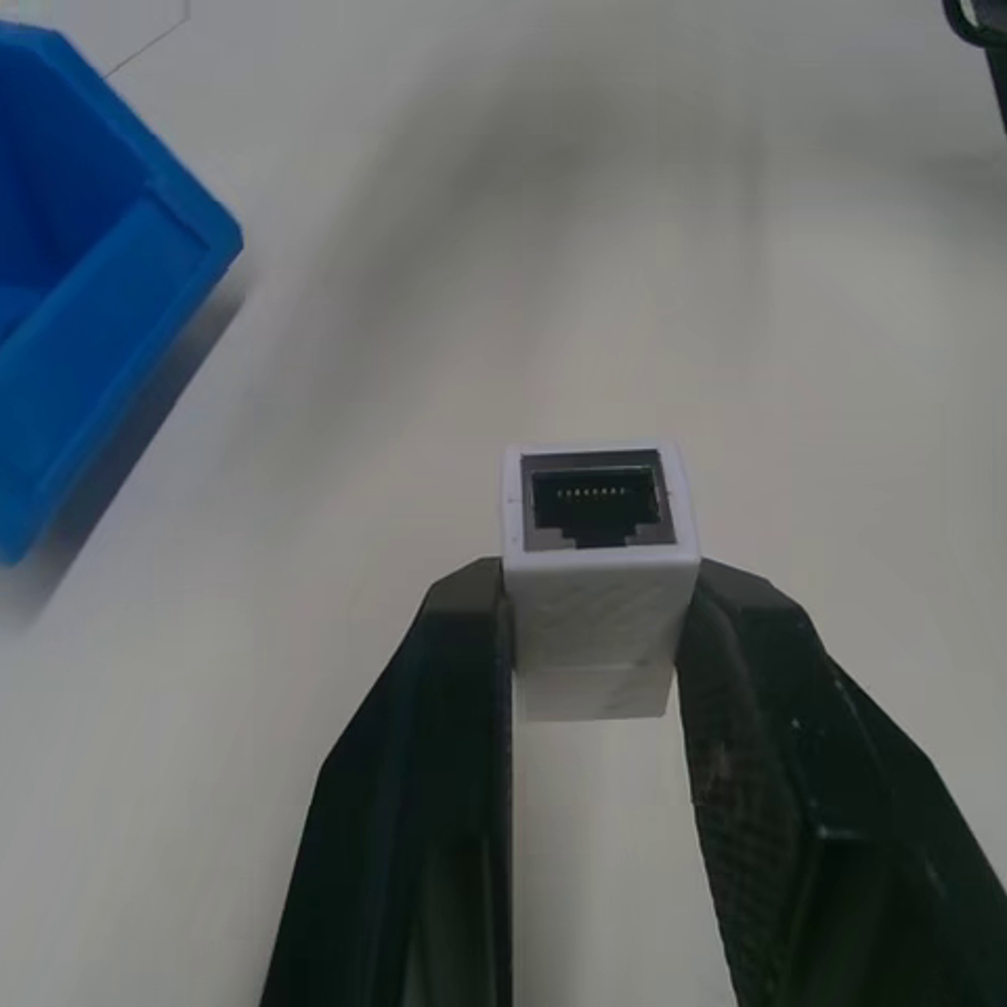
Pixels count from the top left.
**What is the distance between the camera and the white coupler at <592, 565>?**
approximately 0.086 m

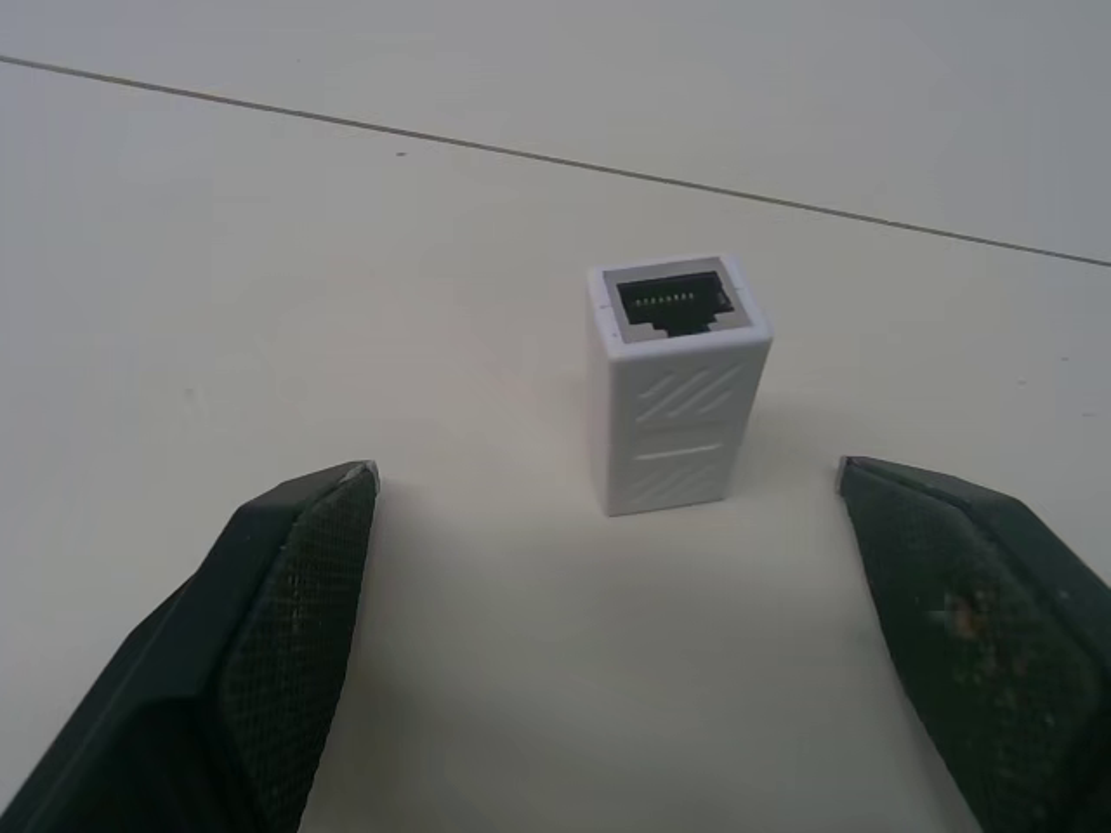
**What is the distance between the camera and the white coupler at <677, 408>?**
approximately 0.086 m

